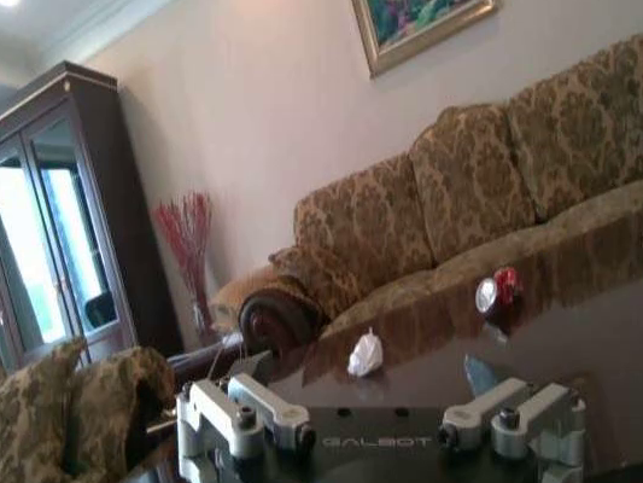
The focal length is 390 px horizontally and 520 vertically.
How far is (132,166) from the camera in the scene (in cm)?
292.9

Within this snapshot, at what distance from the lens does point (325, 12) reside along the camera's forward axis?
2509 mm

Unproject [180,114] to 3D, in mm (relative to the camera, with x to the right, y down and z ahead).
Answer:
(-1010, -690, 2878)

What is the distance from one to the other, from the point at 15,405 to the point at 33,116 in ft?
6.359

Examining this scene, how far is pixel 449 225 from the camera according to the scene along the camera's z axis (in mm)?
2027

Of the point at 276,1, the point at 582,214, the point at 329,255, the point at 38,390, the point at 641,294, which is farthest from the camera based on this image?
the point at 276,1

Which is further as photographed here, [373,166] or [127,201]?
[127,201]

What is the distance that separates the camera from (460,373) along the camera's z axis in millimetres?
577

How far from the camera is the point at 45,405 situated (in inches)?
51.32

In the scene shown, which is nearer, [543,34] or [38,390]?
[38,390]

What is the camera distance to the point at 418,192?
83.86 inches

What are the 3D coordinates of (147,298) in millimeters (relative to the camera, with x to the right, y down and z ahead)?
(-1191, 294, 2779)

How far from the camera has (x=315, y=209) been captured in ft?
7.558

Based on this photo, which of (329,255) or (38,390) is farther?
(329,255)

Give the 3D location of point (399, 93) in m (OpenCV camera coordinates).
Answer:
(0.490, -0.689, 2.406)

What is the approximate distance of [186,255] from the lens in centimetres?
270.1

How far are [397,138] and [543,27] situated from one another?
0.941m

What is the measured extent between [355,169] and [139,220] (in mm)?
1577

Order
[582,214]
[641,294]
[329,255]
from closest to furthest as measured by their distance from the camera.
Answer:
[641,294], [582,214], [329,255]

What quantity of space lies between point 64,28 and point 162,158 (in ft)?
3.541

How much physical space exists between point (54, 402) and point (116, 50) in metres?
2.349

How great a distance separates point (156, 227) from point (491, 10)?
2.524m

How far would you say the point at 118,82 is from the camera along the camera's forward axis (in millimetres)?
3025
